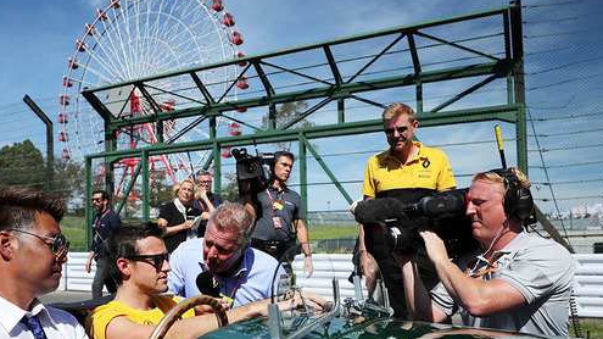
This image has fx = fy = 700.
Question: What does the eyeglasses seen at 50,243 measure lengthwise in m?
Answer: About 0.18 metres

